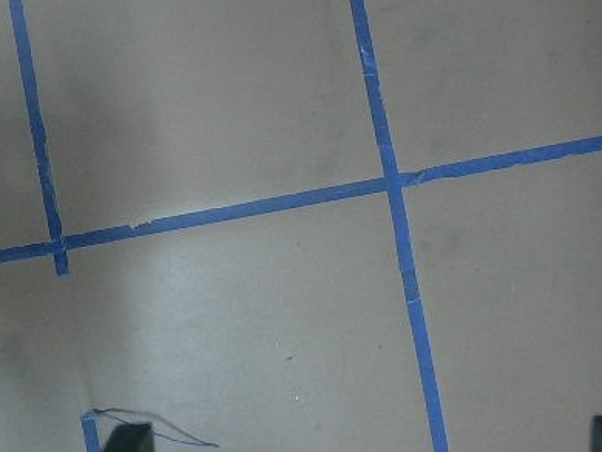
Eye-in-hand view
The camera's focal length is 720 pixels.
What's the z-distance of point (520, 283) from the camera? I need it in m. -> 0.500 m
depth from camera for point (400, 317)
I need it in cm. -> 50.9 cm
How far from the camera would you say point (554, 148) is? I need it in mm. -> 491 mm
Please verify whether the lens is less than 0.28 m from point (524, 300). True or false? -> false
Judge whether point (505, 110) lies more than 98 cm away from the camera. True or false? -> false
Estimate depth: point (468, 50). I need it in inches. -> 19.3 in
